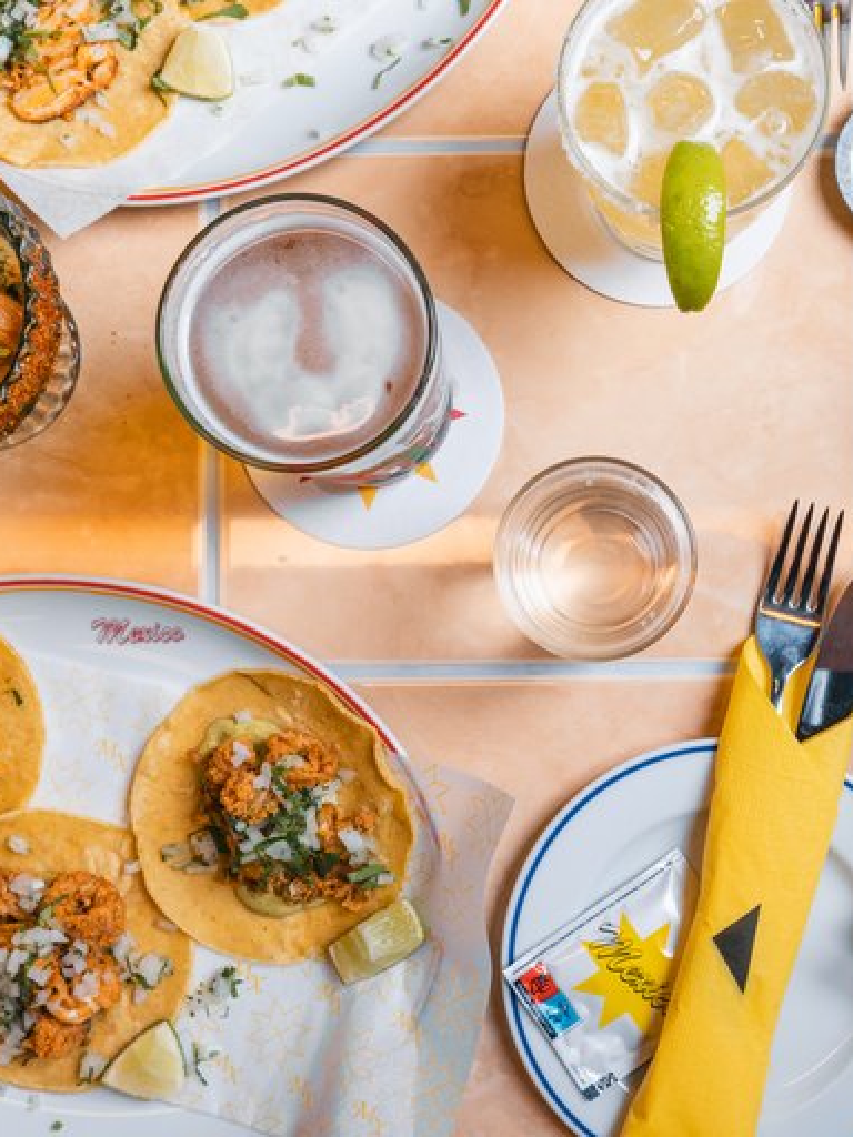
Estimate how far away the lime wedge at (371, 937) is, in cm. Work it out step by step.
Endpoints: (332, 967), (421, 919)
Actual span ≈ 3.6 cm
Apparent span = sqrt((421 - 332)^2 + (967 - 919)^2) = 101 px
Focal length ≈ 1580 px
Depth = focal length * actual span / apparent span = 1580 * 3.6 / 101 = 56.3 cm
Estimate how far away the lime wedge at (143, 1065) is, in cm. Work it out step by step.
Endpoints: (101, 1077), (187, 1076)
Actual span ≈ 3.1 cm
Apparent span = sqrt((187 - 101)^2 + (1077 - 1076)^2) = 86 px
Depth = focal length * actual span / apparent span = 1580 * 3.1 / 86 = 57.0 cm
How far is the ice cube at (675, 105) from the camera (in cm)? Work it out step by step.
Endpoints: (647, 104), (713, 104)
Actual span ≈ 2.2 cm
Apparent span = 713 - 647 = 66 px
Depth = focal length * actual span / apparent span = 1580 * 2.2 / 66 = 52.7 cm
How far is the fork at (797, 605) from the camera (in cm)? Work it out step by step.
Endpoints: (828, 508), (772, 704)
Actual span ≈ 7.5 cm
Apparent span = sqrt((828 - 772)^2 + (704 - 508)^2) = 204 px
Depth = focal length * actual span / apparent span = 1580 * 7.5 / 204 = 58.1 cm
